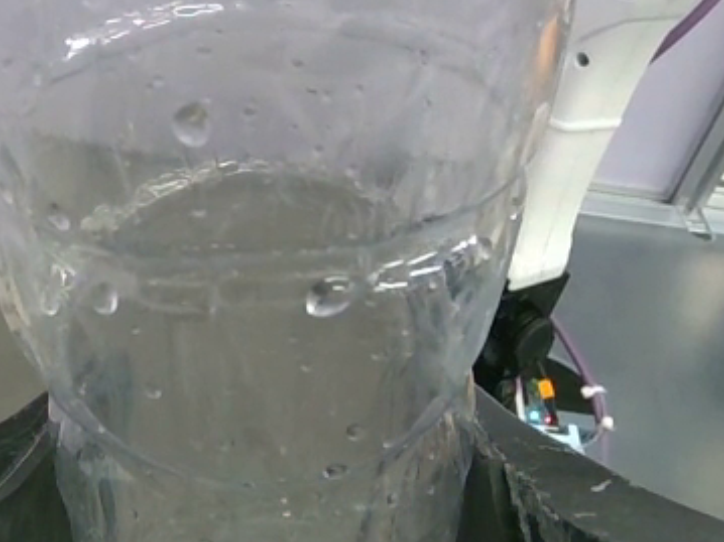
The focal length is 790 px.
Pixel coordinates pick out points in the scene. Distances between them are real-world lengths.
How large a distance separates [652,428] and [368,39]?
0.615 m

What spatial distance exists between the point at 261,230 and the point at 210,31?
0.071 feet

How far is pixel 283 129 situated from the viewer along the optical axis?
84 millimetres

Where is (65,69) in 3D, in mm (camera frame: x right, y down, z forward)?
(-31, -21, 79)

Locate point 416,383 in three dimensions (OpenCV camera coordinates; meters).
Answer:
(0.007, 0.014, 0.100)

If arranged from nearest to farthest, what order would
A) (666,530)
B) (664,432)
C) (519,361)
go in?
(666,530), (519,361), (664,432)

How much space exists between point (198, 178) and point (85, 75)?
1.6 centimetres

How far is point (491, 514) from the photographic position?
9.9cm

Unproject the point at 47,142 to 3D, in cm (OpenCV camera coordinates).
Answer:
(-3.4, -1.4, 8.2)

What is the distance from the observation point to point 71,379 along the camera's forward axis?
95mm

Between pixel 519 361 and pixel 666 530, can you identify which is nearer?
pixel 666 530

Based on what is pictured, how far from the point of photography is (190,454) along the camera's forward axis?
0.312ft

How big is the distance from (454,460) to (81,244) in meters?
0.058

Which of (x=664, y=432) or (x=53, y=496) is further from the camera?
(x=664, y=432)

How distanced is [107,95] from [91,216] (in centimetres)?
1.4

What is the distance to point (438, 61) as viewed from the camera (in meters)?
0.090

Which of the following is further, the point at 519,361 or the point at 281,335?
the point at 519,361

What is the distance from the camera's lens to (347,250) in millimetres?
88

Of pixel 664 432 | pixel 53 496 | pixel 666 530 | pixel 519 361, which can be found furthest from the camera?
pixel 664 432

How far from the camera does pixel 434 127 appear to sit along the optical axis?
0.301 ft

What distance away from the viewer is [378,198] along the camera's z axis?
89 millimetres

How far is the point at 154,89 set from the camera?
0.263 feet
